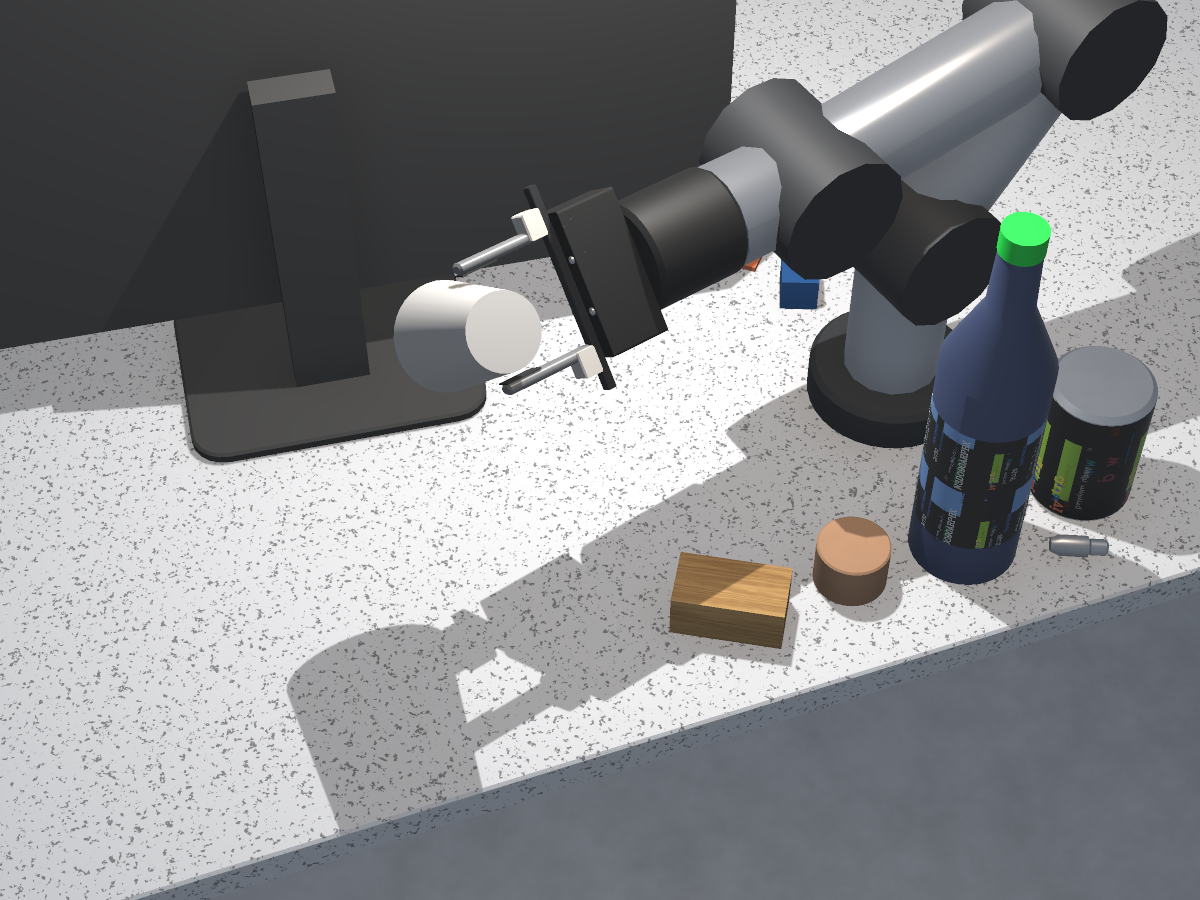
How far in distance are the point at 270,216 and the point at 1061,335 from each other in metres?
0.611

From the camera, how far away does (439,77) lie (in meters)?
1.434

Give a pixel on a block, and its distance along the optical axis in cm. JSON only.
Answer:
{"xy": [730, 600], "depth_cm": 142.2}

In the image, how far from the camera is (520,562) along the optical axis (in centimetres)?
148.9

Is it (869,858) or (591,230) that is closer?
(591,230)

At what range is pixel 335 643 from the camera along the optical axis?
1.443 metres

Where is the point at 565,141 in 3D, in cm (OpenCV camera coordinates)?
(-2.4, -21.8, 150.3)

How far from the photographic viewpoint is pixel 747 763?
246.7 centimetres

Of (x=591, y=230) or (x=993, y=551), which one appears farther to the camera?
(x=993, y=551)

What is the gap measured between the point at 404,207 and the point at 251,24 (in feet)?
0.648

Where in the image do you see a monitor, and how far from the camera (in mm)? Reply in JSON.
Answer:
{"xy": [317, 177], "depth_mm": 1439}

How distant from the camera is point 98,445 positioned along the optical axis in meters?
1.561

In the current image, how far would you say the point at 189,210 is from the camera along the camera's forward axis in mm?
1468

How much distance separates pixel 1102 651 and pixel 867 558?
3.992ft

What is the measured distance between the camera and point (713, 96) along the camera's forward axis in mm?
1504

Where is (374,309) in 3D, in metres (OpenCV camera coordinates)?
(-0.174, -0.108, 1.638)

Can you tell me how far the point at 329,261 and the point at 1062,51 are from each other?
0.520 meters

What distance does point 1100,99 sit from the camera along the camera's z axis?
55.17 inches

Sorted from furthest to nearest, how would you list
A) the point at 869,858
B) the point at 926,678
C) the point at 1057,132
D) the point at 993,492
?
the point at 926,678
the point at 869,858
the point at 1057,132
the point at 993,492
